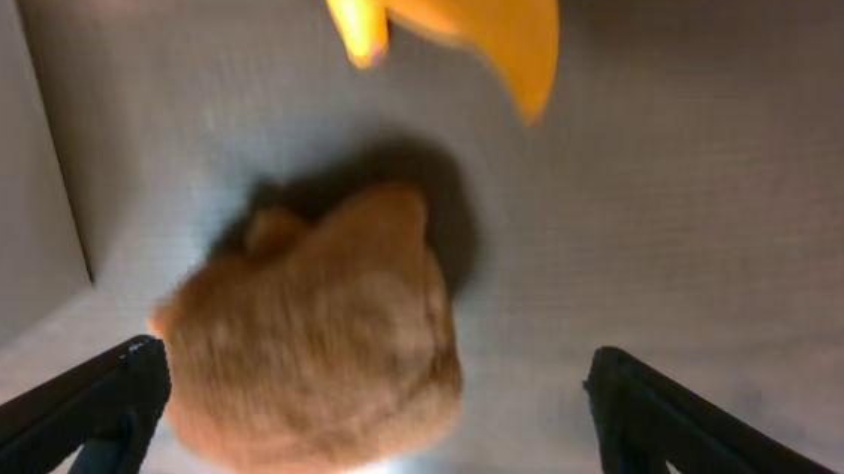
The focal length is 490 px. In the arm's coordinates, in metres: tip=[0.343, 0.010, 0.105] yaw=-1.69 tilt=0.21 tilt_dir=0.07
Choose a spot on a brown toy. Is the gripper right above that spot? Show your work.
Brown toy: pixel (304, 329)
Going straight down, the gripper lands at: (382, 274)
Offset right in the image ≈ -0.023 m
Offset up in the image ≈ -0.014 m
Image right, in the arm's axes = (cos(yaw), sin(yaw)) = (cos(-1.69), sin(-1.69)) = (-0.119, -0.993)
Image up, in the arm's axes = (-sin(yaw), cos(yaw)) = (0.993, -0.119)
Move = offset right × image right + offset up × image up = -0.023 × (-0.119, -0.993) + (-0.014) × (0.993, -0.119) = (-0.011, 0.025) m
New position = tip + move = (0.343, 0.010) + (-0.011, 0.025) = (0.332, 0.035) m
Length of the move = √((-0.011)² + 0.025²) = 0.027 m
Lined up (within 0.02 m)? 0.027 ≥ 0.02, so no
